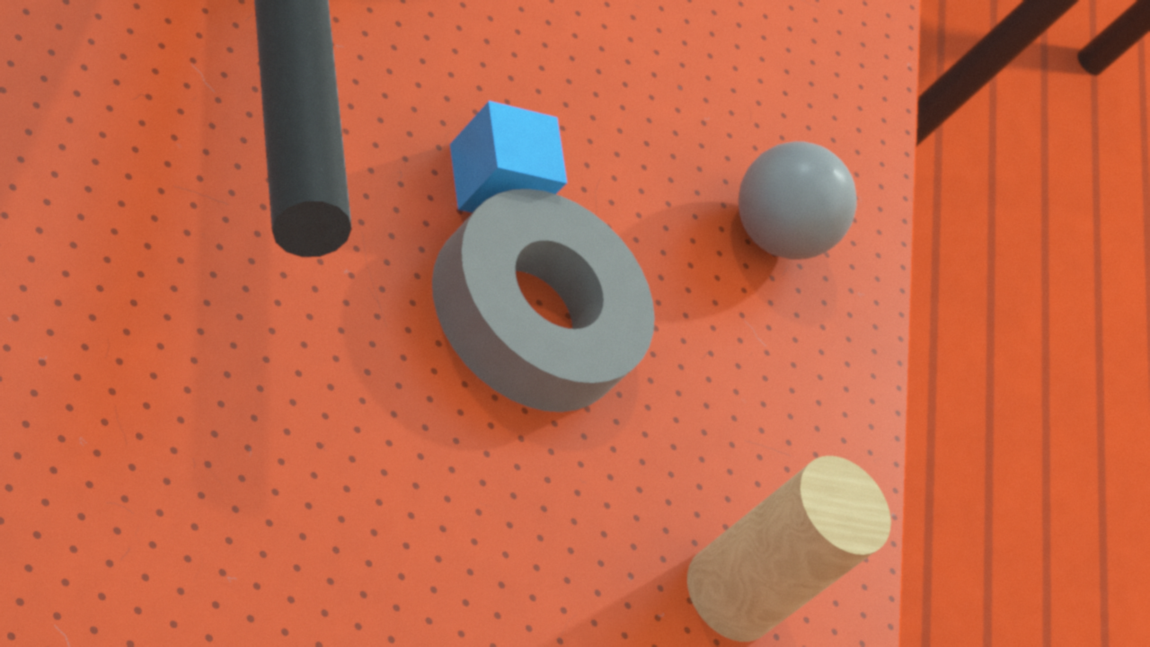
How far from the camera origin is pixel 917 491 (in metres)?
2.173

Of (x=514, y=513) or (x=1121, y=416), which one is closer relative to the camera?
(x=514, y=513)

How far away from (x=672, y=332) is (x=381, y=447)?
0.130 m

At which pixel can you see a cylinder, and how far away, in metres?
[789, 548], 0.858 metres

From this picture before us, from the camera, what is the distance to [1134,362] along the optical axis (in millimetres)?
2388

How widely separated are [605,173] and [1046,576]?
130.2cm

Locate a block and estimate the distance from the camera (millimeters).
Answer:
(506, 155), 912 millimeters

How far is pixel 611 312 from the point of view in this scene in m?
0.910

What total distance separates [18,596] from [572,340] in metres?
0.205

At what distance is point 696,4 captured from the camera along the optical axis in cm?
103.8

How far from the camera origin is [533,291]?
0.924 m

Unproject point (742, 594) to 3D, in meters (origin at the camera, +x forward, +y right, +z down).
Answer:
(0.877, 0.050, 0.082)

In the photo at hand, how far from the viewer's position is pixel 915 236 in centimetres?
232.2

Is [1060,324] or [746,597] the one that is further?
[1060,324]

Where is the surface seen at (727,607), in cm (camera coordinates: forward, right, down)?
(88.3, 4.6, 8.6)

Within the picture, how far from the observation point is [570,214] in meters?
0.923

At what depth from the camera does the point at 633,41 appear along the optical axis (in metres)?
1.010

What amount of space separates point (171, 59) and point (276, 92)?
80 millimetres

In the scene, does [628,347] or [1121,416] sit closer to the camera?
[628,347]
